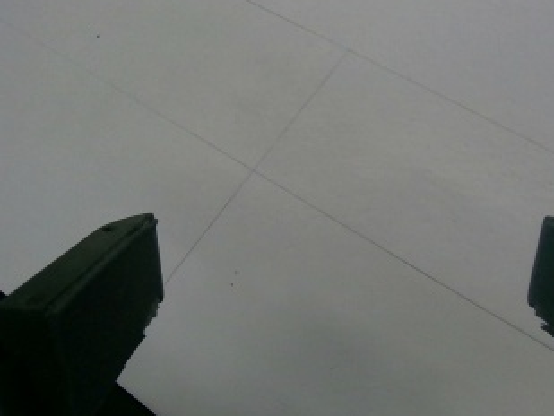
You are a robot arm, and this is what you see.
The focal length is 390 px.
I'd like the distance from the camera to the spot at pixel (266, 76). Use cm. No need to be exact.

around 22cm

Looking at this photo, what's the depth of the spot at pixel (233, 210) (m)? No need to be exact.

around 0.19m

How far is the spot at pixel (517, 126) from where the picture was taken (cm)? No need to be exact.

around 20cm

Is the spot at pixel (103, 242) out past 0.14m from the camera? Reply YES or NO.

NO

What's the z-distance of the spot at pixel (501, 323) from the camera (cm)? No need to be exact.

around 16cm

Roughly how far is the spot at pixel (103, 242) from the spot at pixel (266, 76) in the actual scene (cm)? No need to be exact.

around 16cm

